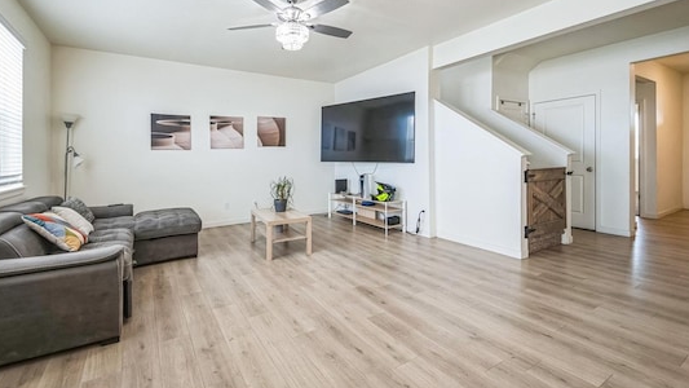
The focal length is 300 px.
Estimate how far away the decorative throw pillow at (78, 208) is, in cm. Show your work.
Opposite edges: (63, 201), (95, 219)
Physical span ≈ 41.0 cm
Apparent span = √((95 − 63)² + (219 − 201)²) = 37 px
Distance = focal length × physical span / apparent span = 300 × 41.0 / 37 = 332.4 cm
